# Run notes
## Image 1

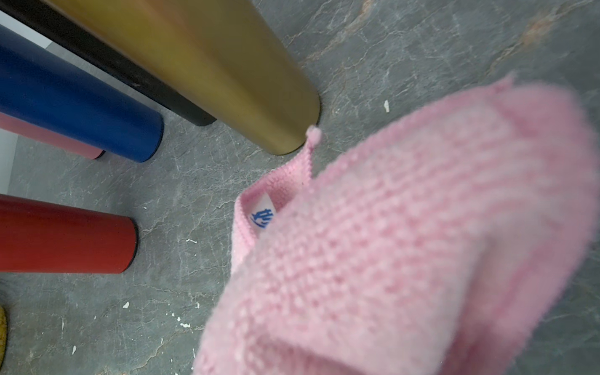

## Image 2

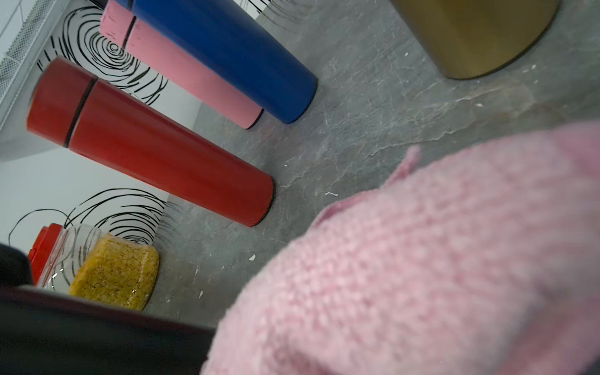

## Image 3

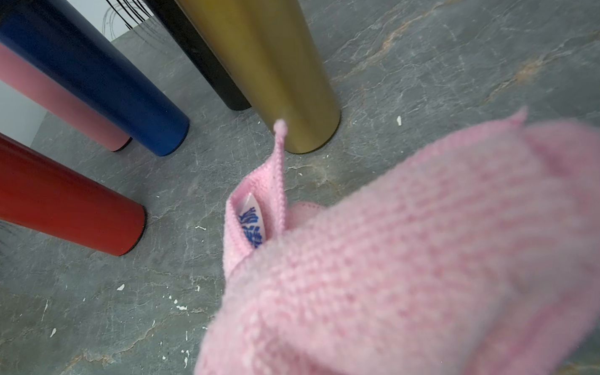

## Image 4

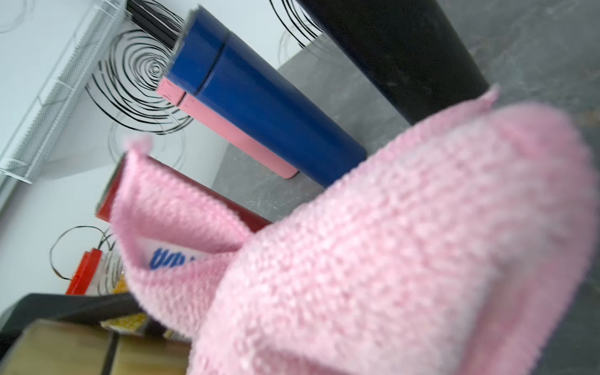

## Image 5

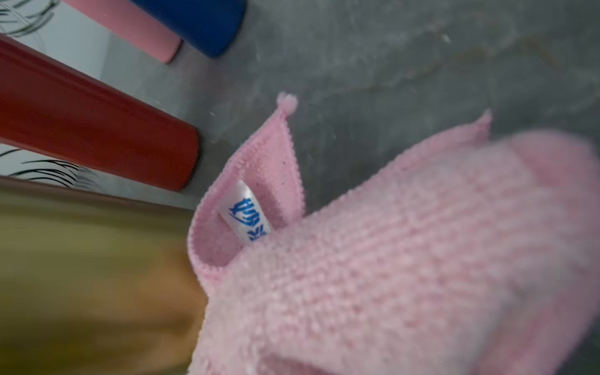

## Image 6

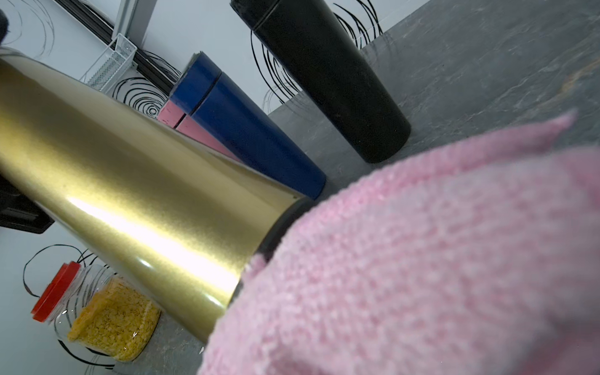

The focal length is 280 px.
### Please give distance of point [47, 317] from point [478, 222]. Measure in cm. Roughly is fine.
65

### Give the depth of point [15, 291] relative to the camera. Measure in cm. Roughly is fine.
55

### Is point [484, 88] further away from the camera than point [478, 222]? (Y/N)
Y

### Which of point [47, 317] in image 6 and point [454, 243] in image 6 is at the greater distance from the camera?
point [47, 317] in image 6

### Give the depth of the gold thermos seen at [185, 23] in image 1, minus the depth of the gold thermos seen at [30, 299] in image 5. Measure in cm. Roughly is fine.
6

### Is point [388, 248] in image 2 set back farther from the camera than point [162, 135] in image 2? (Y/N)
N

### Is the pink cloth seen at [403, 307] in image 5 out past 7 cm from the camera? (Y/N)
N

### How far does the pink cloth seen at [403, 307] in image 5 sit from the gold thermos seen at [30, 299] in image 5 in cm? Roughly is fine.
9

